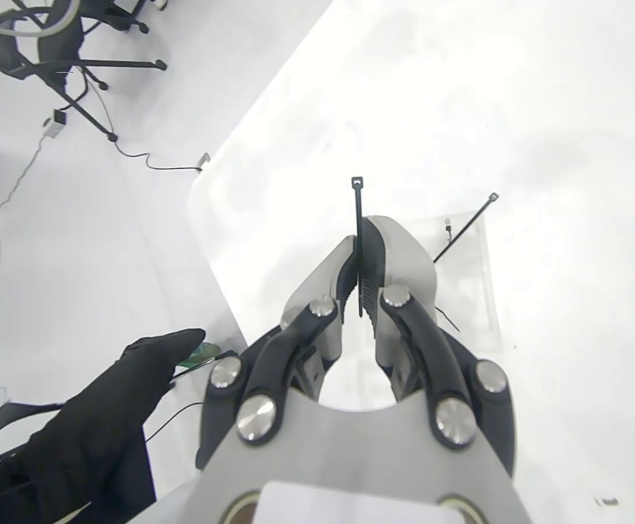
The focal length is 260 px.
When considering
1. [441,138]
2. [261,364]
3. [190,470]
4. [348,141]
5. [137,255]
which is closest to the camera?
[261,364]

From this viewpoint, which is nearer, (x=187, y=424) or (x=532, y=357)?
(x=532, y=357)

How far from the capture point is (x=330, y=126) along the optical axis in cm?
26.7

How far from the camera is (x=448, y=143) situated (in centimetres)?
20.0

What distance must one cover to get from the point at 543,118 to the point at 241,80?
1.56 meters

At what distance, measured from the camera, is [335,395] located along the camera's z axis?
260 mm

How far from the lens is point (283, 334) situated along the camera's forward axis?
0.275 ft

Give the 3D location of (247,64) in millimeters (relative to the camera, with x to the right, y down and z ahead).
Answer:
(-356, -1028, 1319)

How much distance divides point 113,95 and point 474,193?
2.65 meters

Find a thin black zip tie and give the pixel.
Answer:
(358,203)

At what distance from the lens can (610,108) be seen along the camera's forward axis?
142 millimetres

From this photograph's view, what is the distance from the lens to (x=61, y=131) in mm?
2446

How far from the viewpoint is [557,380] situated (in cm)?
16.5

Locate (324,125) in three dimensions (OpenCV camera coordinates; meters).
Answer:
(0.009, -0.150, 0.271)

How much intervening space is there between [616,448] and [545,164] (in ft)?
0.63

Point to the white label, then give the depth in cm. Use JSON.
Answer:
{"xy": [359, 520], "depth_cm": 4.8}

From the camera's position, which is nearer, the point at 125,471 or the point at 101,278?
the point at 125,471

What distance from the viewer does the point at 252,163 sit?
331 millimetres

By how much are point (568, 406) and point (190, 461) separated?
168.8 cm
